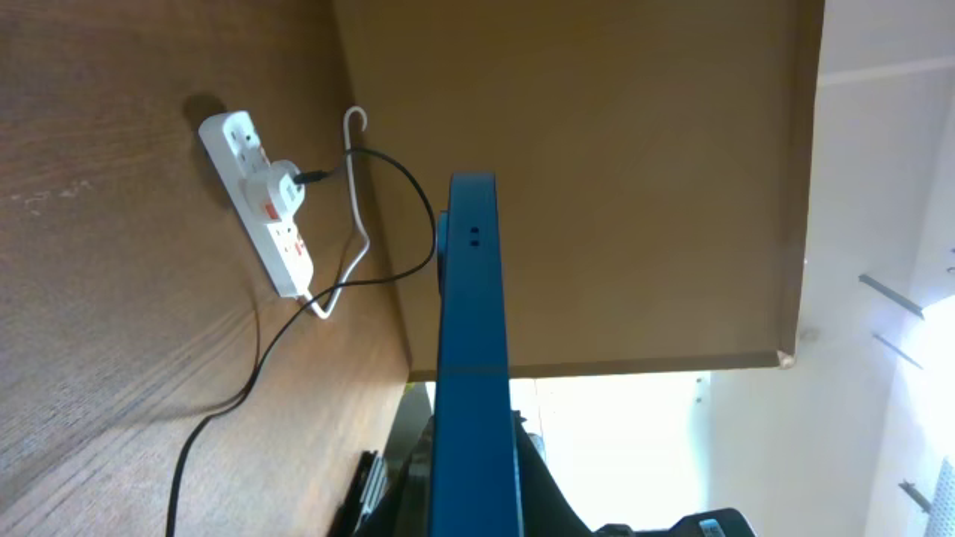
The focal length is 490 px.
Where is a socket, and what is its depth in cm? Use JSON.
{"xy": [257, 179], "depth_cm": 46.6}
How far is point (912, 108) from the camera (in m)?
2.025
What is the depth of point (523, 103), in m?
0.852
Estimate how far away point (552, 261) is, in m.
0.954
